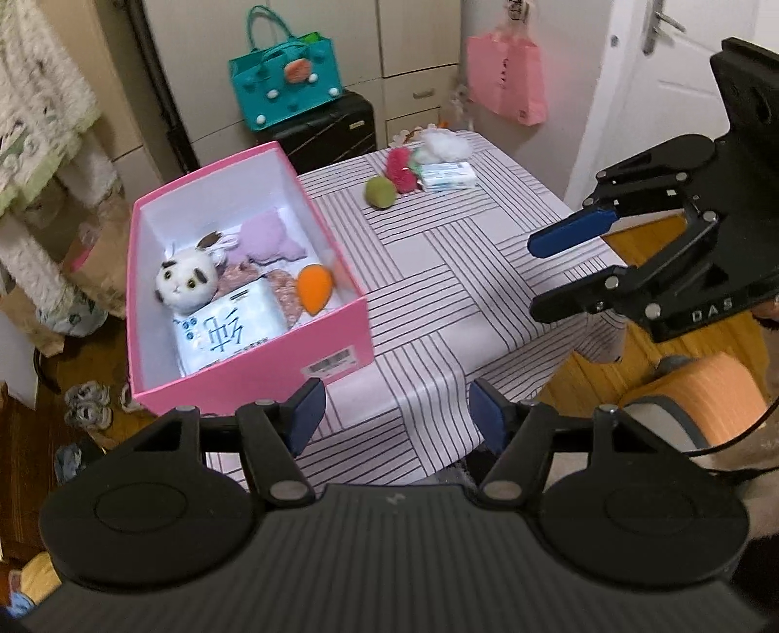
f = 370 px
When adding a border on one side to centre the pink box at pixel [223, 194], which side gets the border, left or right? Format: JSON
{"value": "left"}
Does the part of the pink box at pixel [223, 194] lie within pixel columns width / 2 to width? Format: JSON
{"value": "no"}
